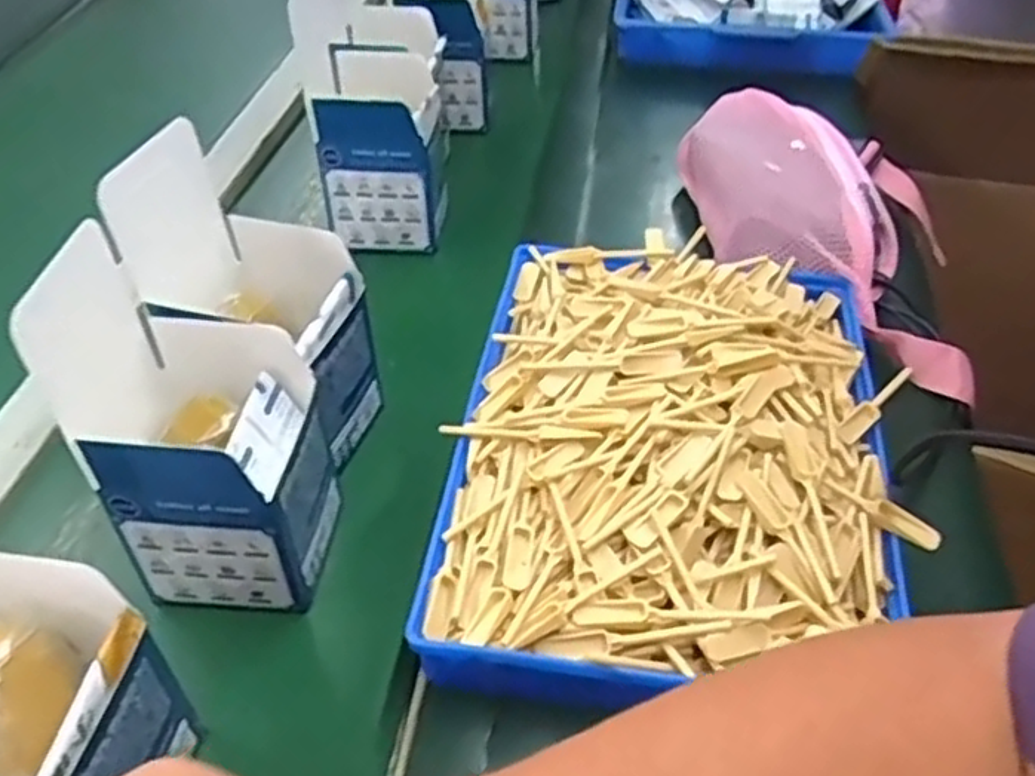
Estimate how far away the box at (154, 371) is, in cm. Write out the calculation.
Edge pixels: (85, 219), (305, 610)
Actual size ≈ 22.0 cm
Apparent size = √((305 − 85)² + (610 − 219)²) = 449 px
Focal length ≈ 890 px
Distance from the camera = focal length × actual size / apparent size = 890 × 22.0 / 449 = 43.6 cm
